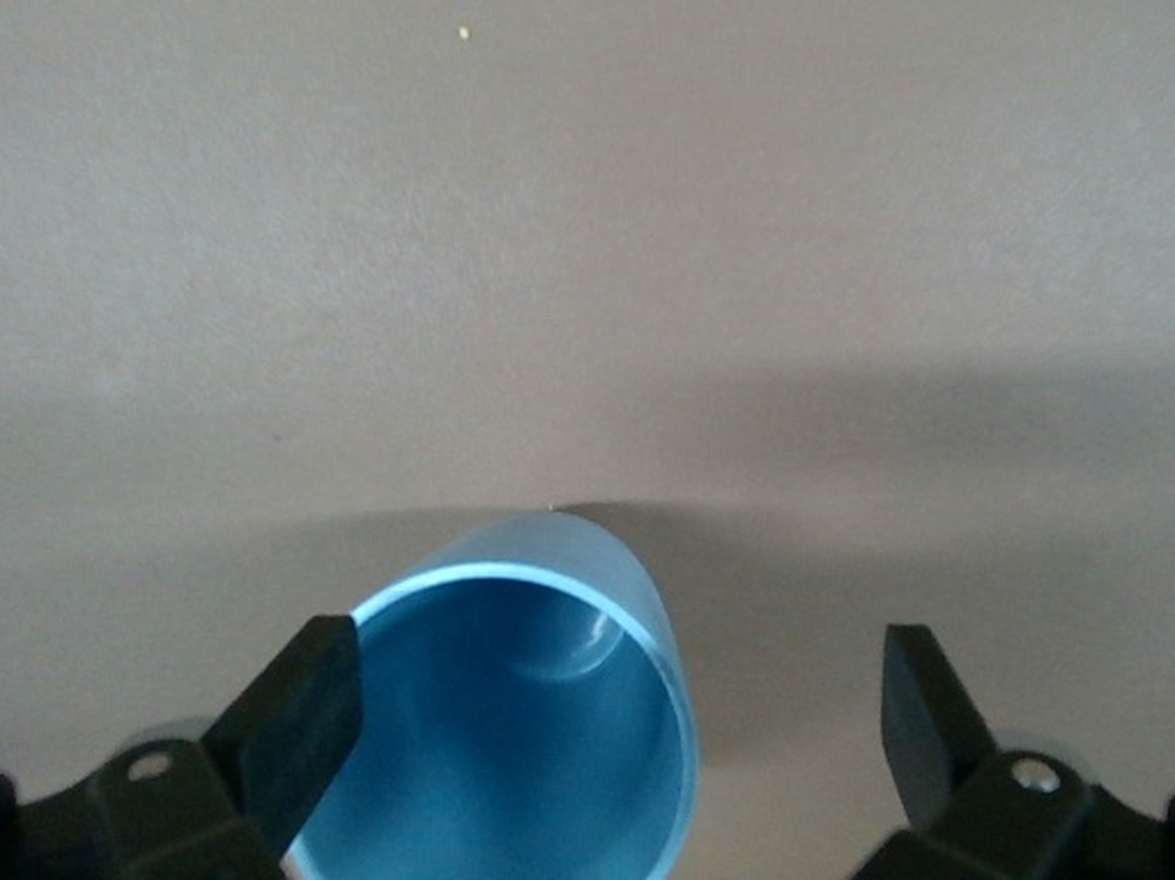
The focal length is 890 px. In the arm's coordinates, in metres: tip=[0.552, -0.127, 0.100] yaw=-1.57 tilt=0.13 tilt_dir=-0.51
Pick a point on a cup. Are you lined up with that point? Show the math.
Cup: pixel (525, 752)
Going straight down, the gripper lands at: (623, 580)
Gap right in the image ≈ -0.026 m
Gap up in the image ≈ -0.045 m
Image right, in the arm's axes = (cos(yaw), sin(yaw)) = (cos(-1.57), sin(-1.57)) = (0.001, -1.000)
Image up, in the arm's axes = (-sin(yaw), cos(yaw)) = (1.000, 0.001)
Move = gap right × image right + gap up × image up = -0.026 × (0.001, -1.000) + (-0.045) × (1.000, 0.001) = (-0.045, 0.026) m
Goal = tip + move = (0.552, -0.127) + (-0.045, 0.026) = (0.507, -0.101) m
Length of the move = √((-0.045)² + 0.026²) = 0.052 m
Lined up (within 0.02 m)? 0.052 ≥ 0.02, so no
